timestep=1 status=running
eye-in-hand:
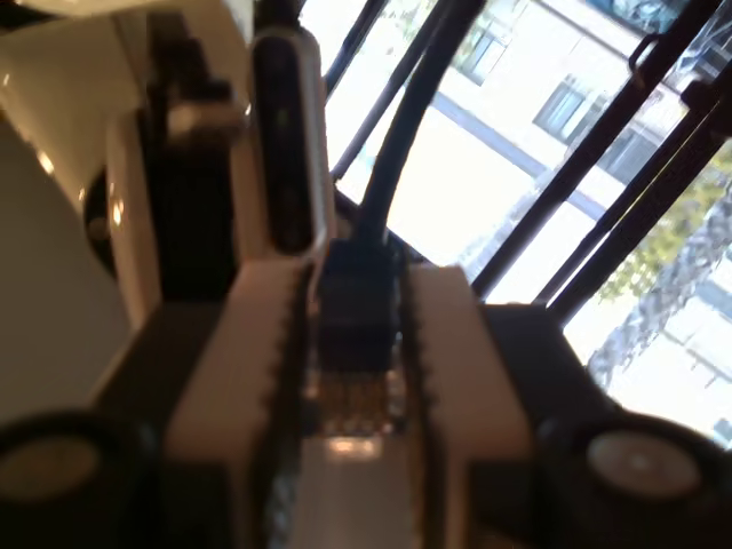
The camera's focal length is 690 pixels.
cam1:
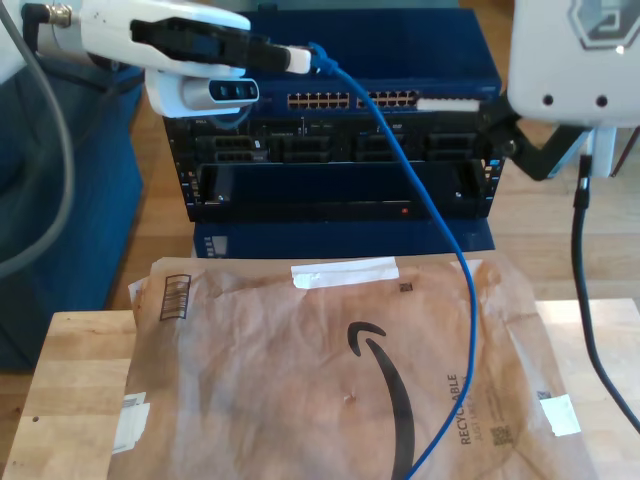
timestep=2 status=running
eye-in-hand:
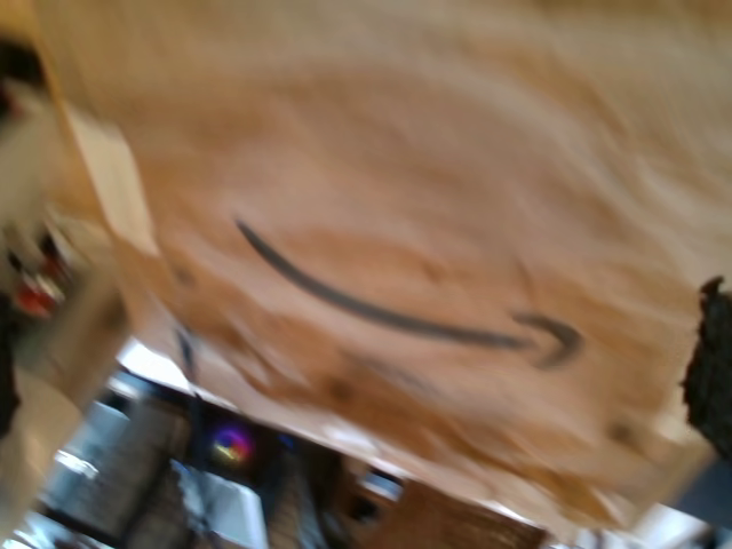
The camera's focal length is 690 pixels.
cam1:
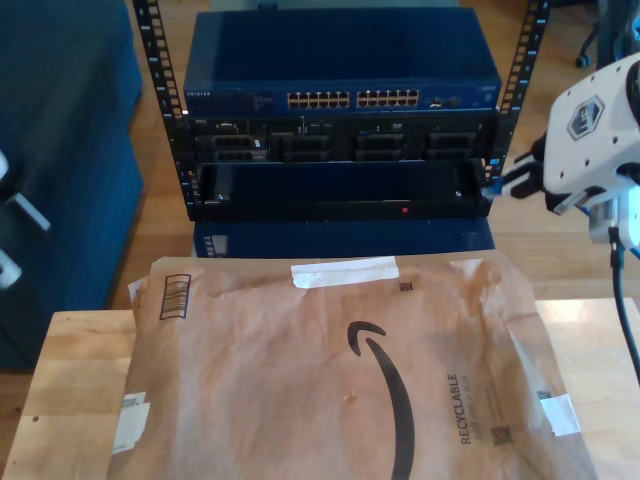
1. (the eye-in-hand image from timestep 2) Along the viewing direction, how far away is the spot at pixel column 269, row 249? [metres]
0.53 metres.
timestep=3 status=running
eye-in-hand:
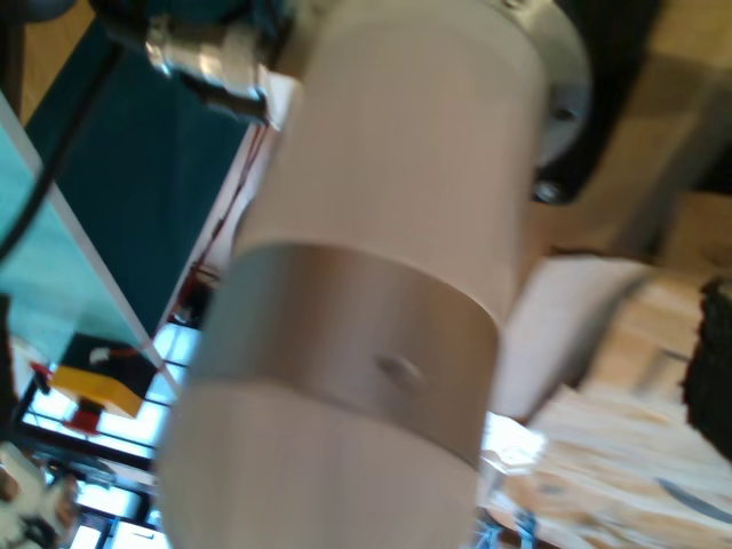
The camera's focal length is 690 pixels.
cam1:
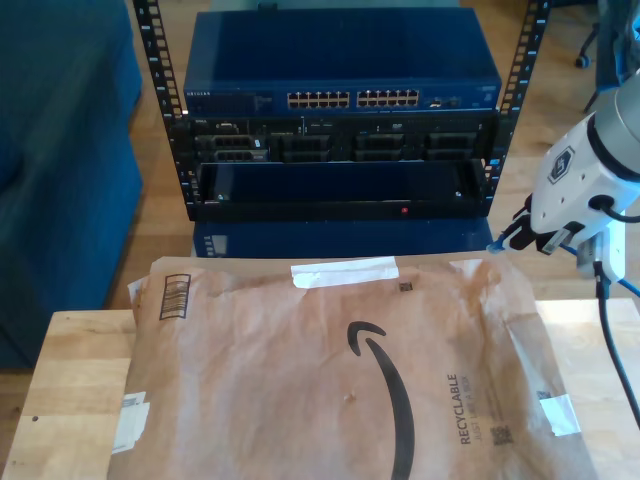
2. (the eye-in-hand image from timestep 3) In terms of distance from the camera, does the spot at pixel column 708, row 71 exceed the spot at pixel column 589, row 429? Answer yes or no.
No.
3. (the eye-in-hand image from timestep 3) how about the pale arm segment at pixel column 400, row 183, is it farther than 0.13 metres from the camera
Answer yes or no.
Yes.
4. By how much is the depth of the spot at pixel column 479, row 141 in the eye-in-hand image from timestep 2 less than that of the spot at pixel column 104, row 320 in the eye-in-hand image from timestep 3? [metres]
0.28 metres.
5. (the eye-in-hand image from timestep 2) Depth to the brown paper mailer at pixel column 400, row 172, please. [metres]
0.42 metres.
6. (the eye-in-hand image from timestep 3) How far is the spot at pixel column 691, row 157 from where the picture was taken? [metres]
0.29 metres.
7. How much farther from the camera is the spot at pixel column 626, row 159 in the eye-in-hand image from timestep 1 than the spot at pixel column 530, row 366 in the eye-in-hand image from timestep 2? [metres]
2.17 metres.
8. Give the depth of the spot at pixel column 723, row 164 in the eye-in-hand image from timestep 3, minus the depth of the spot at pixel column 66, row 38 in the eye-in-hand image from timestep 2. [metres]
-0.15 metres.
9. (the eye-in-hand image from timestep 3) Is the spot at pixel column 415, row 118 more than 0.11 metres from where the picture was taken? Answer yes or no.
Yes.
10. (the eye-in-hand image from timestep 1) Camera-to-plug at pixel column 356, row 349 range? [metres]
0.10 metres.
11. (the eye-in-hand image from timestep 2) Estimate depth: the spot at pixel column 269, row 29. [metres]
0.37 metres.
